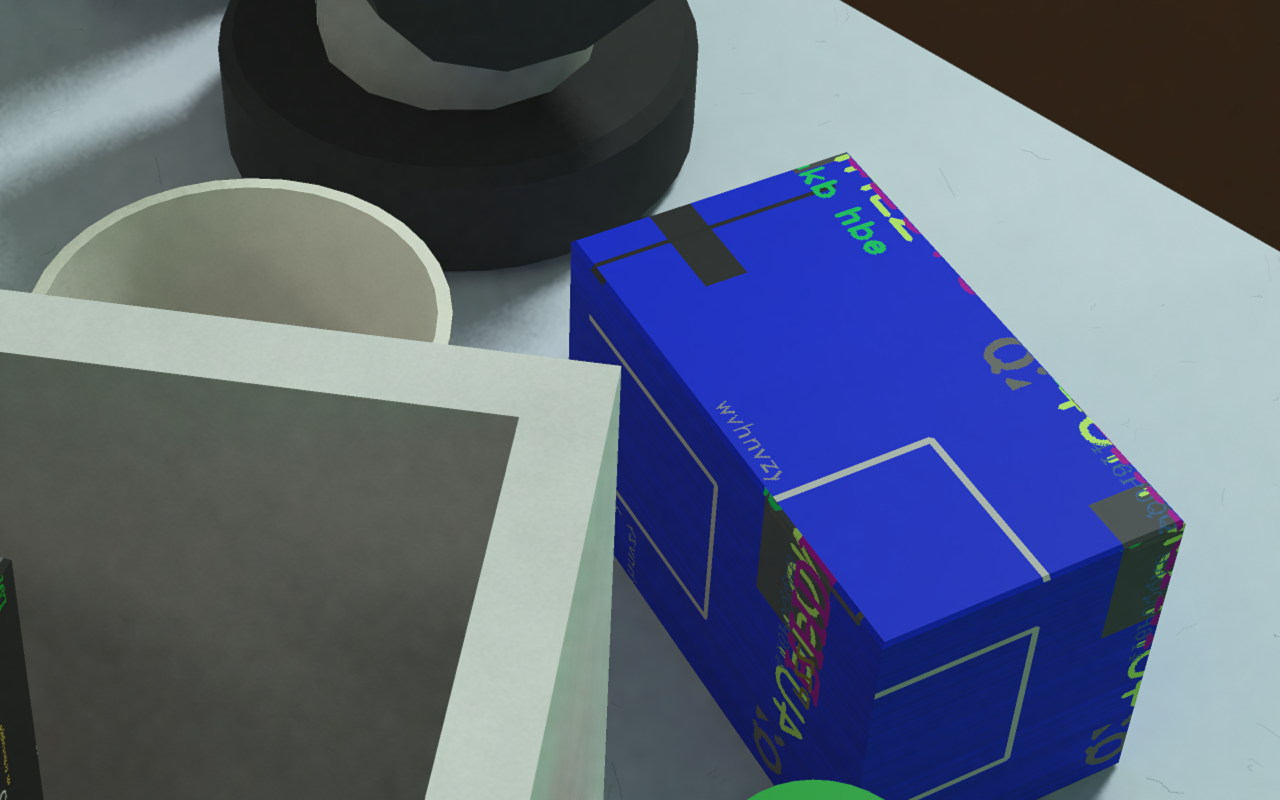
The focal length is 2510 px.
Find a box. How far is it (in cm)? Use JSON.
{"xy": [867, 497], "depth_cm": 49.2}
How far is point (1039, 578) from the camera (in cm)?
47.9
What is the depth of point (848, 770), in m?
0.499
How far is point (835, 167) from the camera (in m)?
0.563
